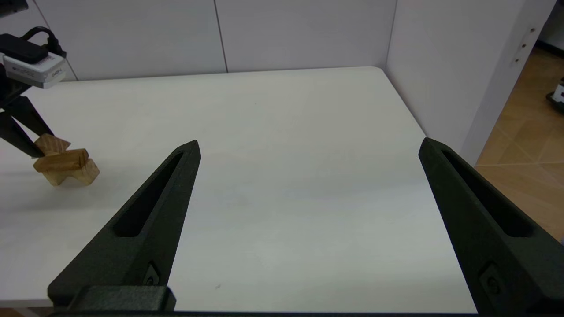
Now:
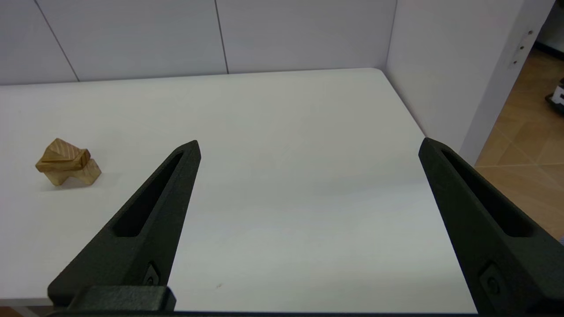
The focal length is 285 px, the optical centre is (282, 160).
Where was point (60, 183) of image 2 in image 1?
[58, 183]
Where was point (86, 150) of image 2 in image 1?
[84, 150]
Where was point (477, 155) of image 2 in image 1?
[478, 154]
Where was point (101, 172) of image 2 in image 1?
[99, 172]
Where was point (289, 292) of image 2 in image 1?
[288, 293]
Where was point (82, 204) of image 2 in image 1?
[81, 205]
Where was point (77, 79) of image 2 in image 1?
[76, 78]
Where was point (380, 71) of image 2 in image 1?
[381, 70]
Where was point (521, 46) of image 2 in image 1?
[523, 44]
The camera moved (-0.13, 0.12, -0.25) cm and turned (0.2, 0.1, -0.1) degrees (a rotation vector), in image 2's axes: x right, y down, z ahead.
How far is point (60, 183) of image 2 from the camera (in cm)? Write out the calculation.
In image 1: (58, 183)
Lens distortion: small
Without the rotation = (58, 183) rotated by (-0.2, -0.1, 0.1) degrees = (57, 184)
Disparity in x = 57 - 60 = -3 px, too small to triangulate
Estimated depth ≈ 41.3 cm
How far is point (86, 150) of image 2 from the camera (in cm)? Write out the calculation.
In image 1: (84, 150)
Lens distortion: small
Without the rotation = (84, 150) rotated by (-0.2, -0.1, 0.1) degrees = (83, 151)
Disparity in x = 83 - 86 = -3 px, too small to triangulate
Estimated depth ≈ 40.3 cm
